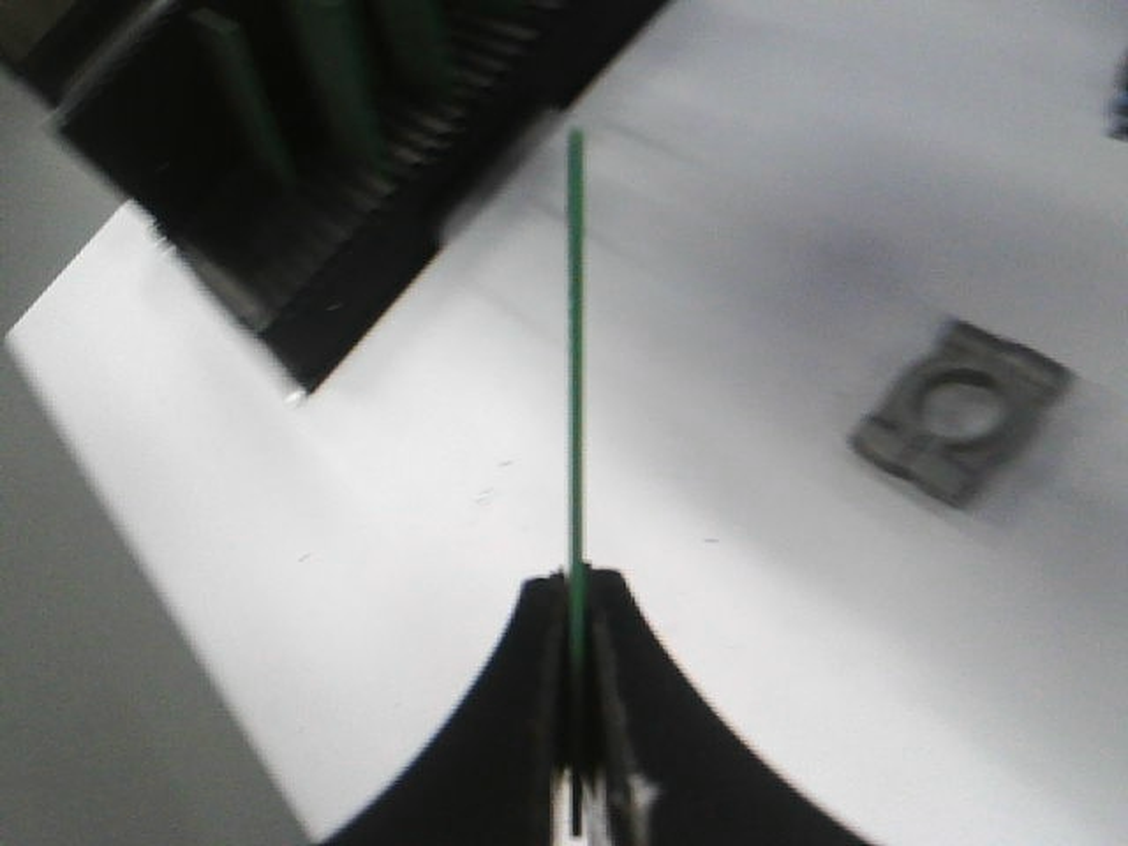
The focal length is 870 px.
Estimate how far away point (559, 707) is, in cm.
8.5
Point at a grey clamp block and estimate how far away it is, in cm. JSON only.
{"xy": [970, 404], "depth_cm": 27.4}
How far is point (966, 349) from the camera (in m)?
0.275
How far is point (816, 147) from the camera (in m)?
0.349
